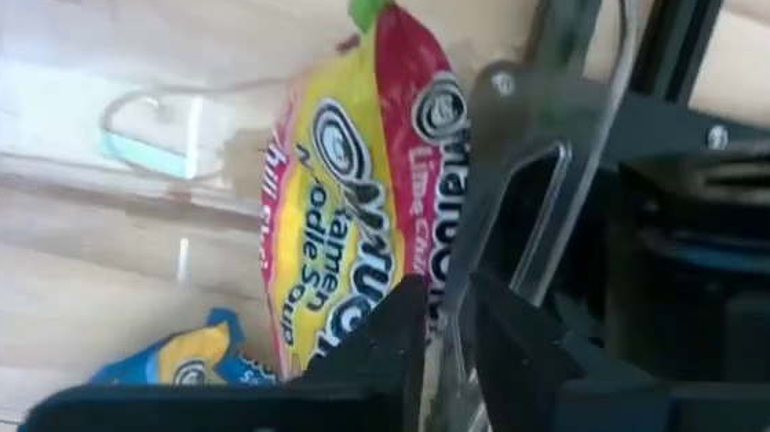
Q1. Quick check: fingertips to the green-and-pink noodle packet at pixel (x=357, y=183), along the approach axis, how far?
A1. 24 mm

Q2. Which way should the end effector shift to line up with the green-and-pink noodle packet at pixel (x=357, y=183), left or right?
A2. left

